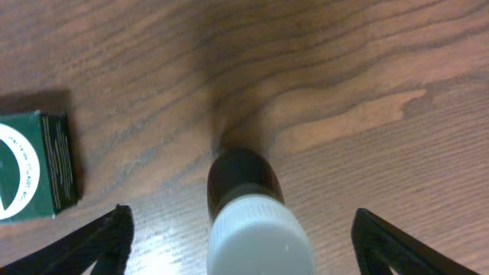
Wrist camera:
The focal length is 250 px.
the green pack at pixel <38, 188> separation from fingertips: 13 cm
fingertips to the white cap at pixel <258, 241>: 3 cm
